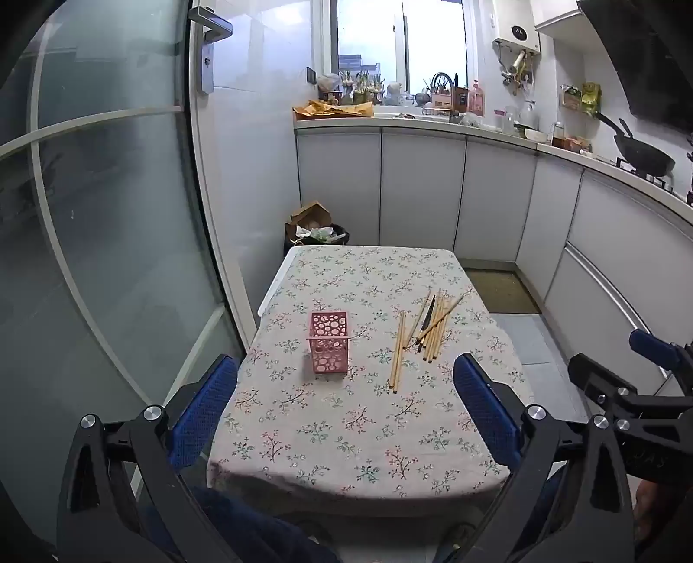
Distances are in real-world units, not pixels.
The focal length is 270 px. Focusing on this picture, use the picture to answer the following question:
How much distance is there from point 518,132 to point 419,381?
149.7 centimetres

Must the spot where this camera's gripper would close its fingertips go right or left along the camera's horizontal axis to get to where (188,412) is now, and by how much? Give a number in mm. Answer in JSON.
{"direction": "left", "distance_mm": 51}

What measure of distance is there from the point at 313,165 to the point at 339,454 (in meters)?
1.186

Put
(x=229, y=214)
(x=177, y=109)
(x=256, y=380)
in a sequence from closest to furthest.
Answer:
1. (x=177, y=109)
2. (x=256, y=380)
3. (x=229, y=214)

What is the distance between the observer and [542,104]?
1046mm

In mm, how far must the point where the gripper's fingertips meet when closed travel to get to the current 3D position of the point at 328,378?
392

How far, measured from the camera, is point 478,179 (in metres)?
1.109

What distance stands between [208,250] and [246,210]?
1.325 feet

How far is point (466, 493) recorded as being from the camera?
11.16 inches

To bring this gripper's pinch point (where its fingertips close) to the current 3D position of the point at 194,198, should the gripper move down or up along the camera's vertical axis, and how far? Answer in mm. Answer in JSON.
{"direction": "up", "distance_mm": 171}

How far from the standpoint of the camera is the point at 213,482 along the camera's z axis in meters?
0.311

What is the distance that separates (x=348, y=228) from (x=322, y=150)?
418 millimetres

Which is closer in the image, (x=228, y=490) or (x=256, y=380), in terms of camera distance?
(x=228, y=490)

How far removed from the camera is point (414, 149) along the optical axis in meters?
1.087

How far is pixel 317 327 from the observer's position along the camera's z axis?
0.514 metres

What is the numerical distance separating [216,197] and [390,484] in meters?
0.544

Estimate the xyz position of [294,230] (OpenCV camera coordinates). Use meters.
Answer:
(-0.222, -0.226, 1.113)

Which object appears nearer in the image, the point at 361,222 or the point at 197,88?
the point at 197,88

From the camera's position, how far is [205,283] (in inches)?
16.92

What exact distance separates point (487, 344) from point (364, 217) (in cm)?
92.6

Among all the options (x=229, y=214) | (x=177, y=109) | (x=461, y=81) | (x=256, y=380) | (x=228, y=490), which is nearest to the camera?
(x=177, y=109)

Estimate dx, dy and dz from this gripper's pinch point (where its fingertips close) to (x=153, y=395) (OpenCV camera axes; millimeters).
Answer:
(-259, 116, 136)

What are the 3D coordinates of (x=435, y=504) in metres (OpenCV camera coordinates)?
(0.138, 0.340, 0.288)

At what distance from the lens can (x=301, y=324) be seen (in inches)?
24.45

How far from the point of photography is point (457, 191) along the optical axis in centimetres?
116.5

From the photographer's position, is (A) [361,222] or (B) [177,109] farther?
(A) [361,222]

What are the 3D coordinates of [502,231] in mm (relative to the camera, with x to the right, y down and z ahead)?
(830, -280, 1231)
